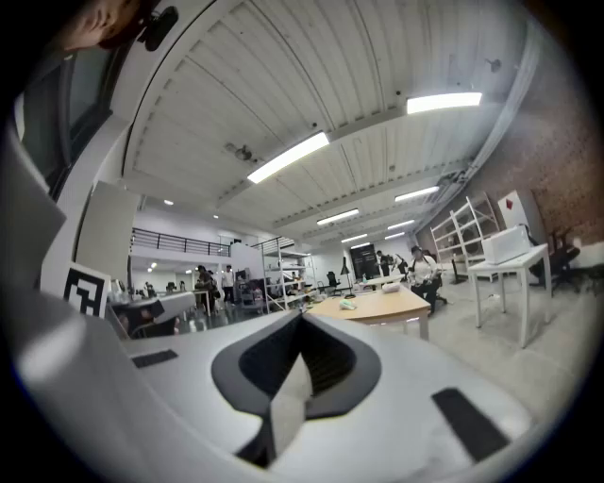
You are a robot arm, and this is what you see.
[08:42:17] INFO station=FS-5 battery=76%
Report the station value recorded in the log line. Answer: The station value is FS-5.
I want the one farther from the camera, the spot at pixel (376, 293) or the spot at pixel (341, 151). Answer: The spot at pixel (341, 151).
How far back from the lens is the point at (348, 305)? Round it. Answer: Approximately 1.1 m.
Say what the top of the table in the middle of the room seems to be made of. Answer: It seems to be made of light-coloured wood.
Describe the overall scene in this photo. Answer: A fisheye view shows a large, bright workshop or office space with a white ribbed ceiling and long lights. There are tables, shelving and chairs around the room, with several people in the background. Part of a gripper fills the foreground.
